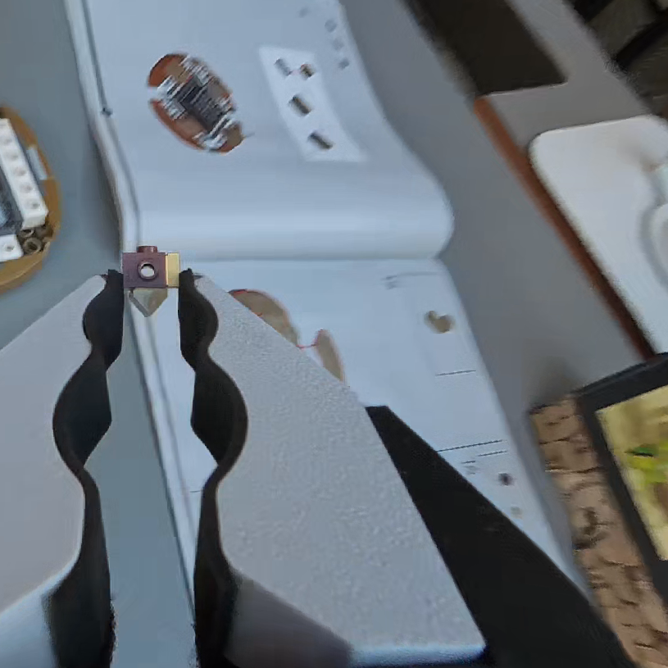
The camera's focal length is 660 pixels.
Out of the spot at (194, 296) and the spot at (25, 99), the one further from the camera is the spot at (25, 99).
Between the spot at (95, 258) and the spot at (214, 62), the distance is 14.9 centimetres.
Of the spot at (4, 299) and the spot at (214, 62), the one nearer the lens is the spot at (4, 299).
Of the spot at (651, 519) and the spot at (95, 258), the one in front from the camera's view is the spot at (95, 258).
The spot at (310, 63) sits 39.5 centimetres from the camera.
